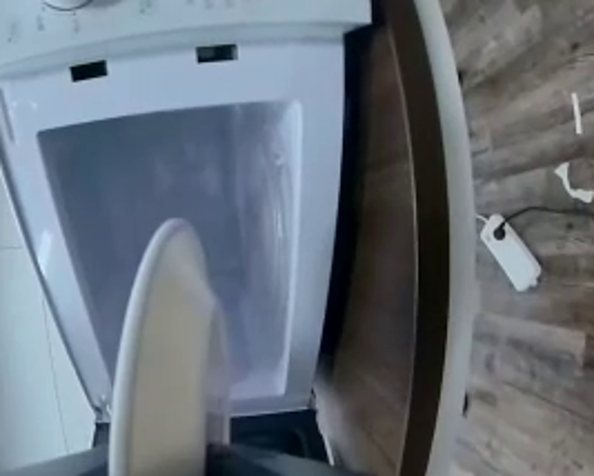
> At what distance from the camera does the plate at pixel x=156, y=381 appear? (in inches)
3.1 inches
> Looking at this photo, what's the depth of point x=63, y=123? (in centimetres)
17.5 centimetres
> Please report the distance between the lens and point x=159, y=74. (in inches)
7.3 inches
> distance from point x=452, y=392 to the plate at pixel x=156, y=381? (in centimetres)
20.8 centimetres
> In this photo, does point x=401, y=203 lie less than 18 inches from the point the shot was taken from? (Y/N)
Y
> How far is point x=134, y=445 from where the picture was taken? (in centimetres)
6.6 centimetres
